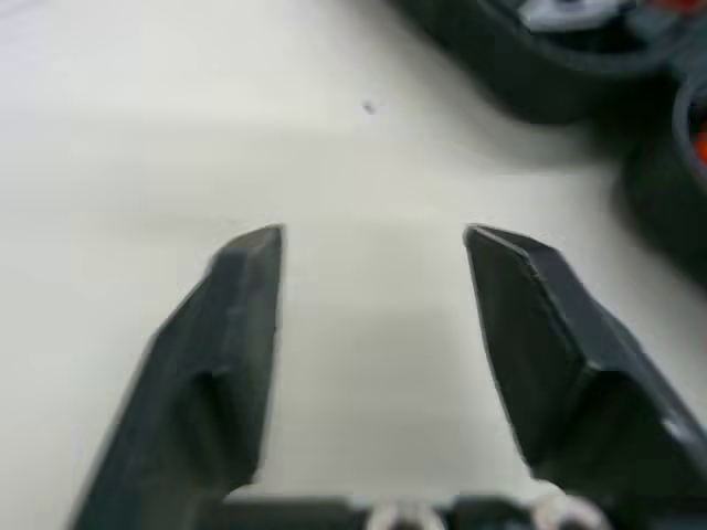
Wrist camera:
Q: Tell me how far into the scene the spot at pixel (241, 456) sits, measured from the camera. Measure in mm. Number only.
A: 66
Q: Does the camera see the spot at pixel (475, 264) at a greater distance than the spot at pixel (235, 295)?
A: Yep
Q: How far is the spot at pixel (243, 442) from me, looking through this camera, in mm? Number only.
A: 65
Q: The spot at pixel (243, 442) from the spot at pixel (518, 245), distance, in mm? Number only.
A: 55
